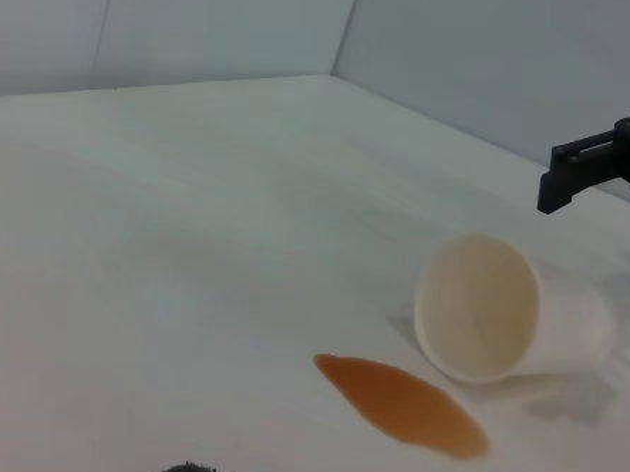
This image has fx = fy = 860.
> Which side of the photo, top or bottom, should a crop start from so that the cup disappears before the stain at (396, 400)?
Top.
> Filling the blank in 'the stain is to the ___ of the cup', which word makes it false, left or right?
Right.
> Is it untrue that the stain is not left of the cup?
Yes.
